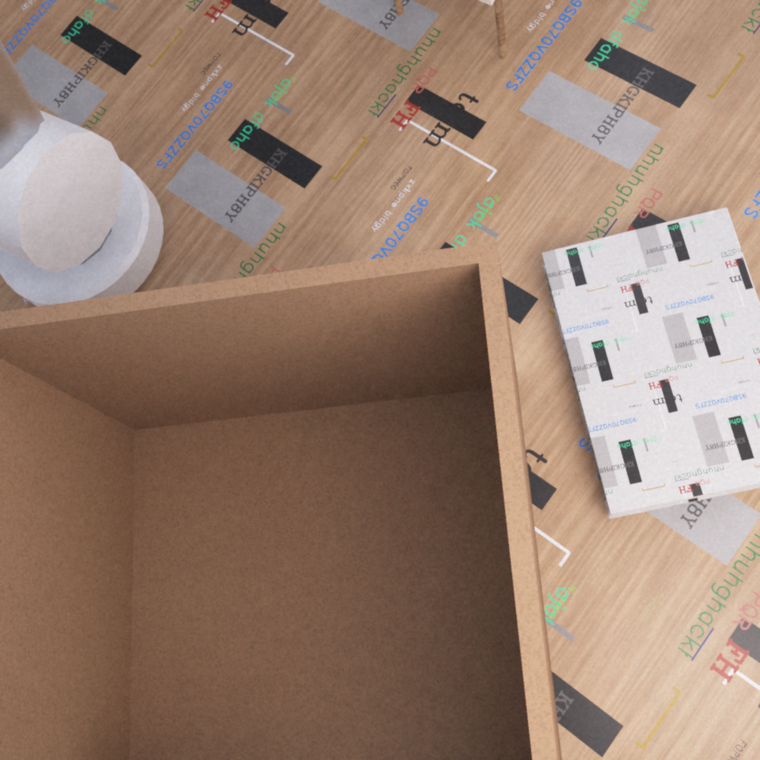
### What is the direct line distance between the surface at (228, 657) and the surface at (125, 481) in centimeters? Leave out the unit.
14.8

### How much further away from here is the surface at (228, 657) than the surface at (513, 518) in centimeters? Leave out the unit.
22.3

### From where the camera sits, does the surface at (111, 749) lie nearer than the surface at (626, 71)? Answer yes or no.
yes

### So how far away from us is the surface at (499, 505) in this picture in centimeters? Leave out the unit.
62.3

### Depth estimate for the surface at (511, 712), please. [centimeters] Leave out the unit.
58.3

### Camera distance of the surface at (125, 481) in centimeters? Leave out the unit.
66.3

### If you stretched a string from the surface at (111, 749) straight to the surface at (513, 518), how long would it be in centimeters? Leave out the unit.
35.5

